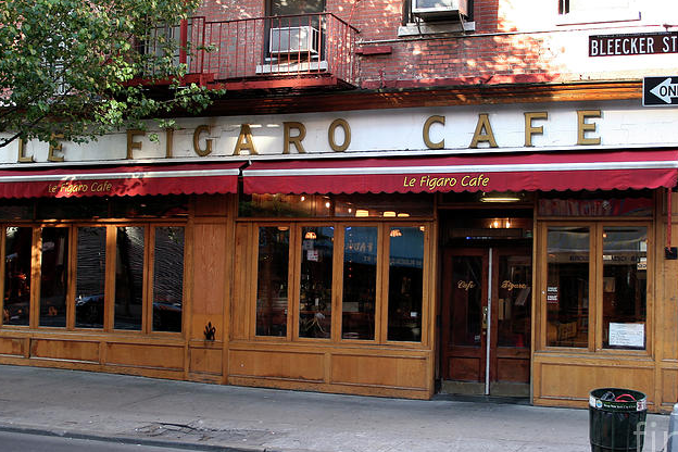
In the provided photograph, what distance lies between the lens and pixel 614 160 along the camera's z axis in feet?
38.5

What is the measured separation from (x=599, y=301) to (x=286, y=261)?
504 cm

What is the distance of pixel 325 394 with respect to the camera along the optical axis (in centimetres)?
1378

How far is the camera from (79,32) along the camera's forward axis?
11.8 meters

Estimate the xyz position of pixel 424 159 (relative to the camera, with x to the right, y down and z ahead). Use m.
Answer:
(1.31, -1.02, 13.12)

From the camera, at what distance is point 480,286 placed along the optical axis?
1376cm

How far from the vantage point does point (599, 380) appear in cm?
1236

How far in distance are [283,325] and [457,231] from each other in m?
3.28

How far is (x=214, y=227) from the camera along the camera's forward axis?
1473cm

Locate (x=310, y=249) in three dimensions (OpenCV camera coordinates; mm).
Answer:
(-476, 385, 14227)

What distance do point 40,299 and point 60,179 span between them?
2588mm

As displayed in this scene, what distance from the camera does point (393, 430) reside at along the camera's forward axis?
433 inches

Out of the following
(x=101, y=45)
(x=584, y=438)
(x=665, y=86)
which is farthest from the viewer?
(x=101, y=45)

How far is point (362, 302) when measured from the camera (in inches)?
545

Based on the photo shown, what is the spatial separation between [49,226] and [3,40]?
5146 millimetres

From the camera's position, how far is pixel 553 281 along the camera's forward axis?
1278 cm

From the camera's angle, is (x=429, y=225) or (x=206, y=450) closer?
(x=206, y=450)

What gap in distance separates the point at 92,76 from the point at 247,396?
213 inches

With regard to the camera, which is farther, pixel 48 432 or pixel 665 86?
pixel 48 432

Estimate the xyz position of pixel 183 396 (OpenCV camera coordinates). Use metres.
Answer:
(-2.42, 2.64, 13.42)

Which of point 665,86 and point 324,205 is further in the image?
point 324,205

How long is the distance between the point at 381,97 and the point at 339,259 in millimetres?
2699

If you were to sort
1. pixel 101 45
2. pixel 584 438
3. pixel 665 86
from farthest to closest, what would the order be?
pixel 101 45, pixel 584 438, pixel 665 86
